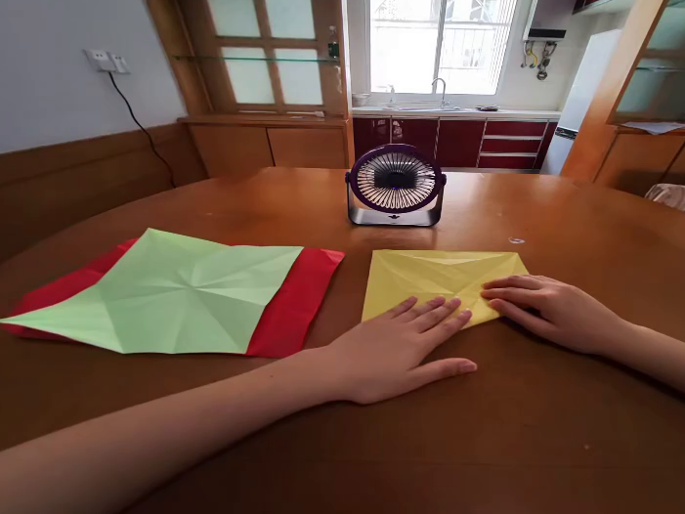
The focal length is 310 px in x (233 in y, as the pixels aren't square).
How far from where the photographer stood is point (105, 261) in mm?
455

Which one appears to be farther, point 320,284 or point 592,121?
point 592,121

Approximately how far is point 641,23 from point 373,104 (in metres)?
2.196

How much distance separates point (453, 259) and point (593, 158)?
6.096 feet

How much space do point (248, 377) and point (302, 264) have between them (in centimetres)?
21.0

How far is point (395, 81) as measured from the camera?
2916 mm

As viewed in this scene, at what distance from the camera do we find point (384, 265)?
41.9cm

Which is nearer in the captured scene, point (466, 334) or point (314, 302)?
point (466, 334)

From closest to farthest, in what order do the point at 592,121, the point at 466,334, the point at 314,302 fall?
the point at 466,334
the point at 314,302
the point at 592,121

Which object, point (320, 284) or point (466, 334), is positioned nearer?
point (466, 334)

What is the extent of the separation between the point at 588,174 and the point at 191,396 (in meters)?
2.183

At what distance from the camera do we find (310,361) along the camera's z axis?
25.2cm

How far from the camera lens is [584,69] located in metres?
1.878

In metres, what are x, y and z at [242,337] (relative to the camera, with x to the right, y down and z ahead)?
(-0.090, 0.099, 0.327)

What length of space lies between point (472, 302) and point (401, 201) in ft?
0.840

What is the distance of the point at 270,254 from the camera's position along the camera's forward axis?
46.0 centimetres

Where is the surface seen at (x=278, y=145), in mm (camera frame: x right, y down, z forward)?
(-341, -803, 1688)

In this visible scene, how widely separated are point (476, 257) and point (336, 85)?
5.487ft

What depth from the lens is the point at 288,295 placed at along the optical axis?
373 mm

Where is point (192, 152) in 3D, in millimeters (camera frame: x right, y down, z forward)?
(-785, -748, 1746)

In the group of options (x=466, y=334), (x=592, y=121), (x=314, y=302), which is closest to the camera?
(x=466, y=334)

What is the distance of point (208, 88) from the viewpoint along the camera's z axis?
1.755m

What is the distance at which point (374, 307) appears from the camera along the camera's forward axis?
35.1 centimetres
